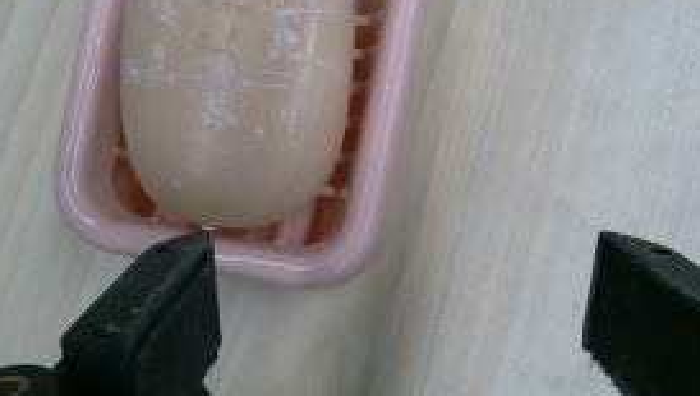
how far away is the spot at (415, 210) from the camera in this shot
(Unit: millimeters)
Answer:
167 mm
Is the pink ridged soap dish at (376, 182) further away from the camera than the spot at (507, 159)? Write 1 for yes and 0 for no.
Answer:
0
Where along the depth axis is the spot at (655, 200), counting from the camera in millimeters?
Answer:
163 mm
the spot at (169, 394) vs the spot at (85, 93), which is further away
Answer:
the spot at (85, 93)
